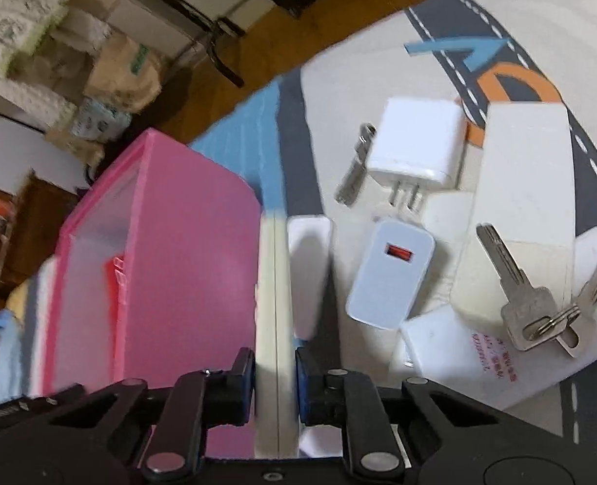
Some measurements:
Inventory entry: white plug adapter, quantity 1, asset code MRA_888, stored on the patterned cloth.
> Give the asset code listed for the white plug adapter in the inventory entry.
The asset code listed for the white plug adapter is MRA_888.
> Can you tell me whether the pale blue charger at pixel column 391, row 273 or the white plug charger at pixel column 415, row 146 is closer to the camera?
The pale blue charger
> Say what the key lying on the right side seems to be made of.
Shiny metal
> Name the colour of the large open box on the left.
The large open box is pink.
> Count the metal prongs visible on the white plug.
Two prongs
